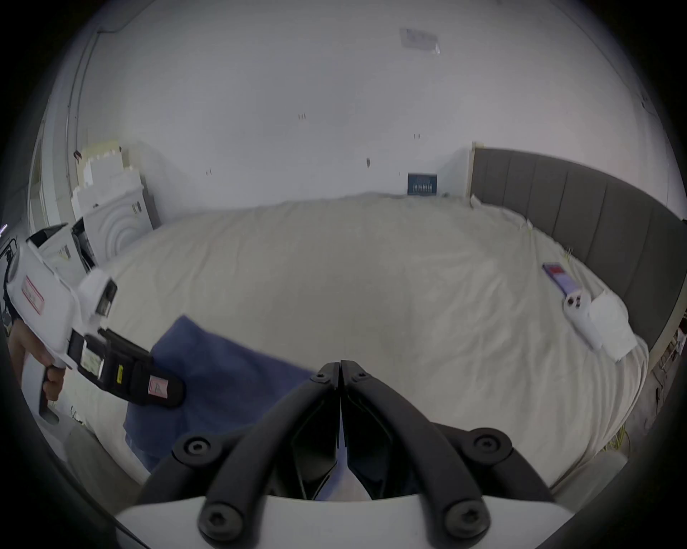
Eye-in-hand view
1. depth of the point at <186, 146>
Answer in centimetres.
87.8 cm
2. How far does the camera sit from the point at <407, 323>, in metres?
0.278 m
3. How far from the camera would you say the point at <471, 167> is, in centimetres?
87.9 cm
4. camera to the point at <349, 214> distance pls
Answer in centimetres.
69.4 cm
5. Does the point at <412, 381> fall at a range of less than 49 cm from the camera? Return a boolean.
true
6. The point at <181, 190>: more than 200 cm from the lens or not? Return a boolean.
false
